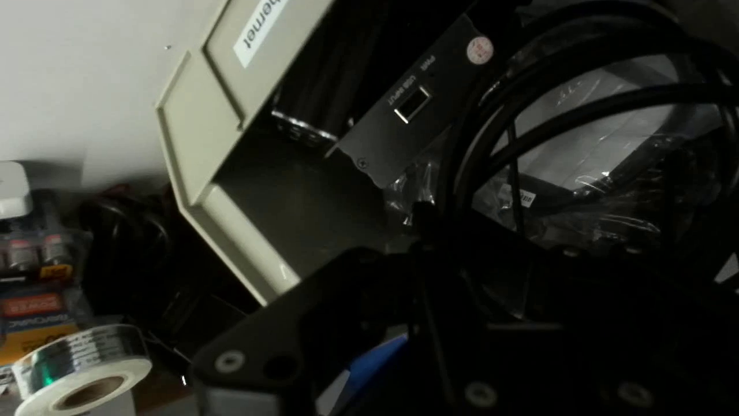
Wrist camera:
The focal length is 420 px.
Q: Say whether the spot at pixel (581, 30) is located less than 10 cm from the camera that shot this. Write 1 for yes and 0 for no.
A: 0
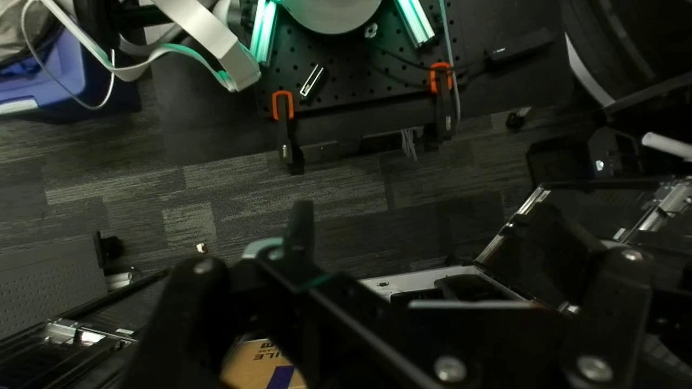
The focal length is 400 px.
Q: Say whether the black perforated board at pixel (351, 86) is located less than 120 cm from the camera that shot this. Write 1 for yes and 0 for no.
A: 1
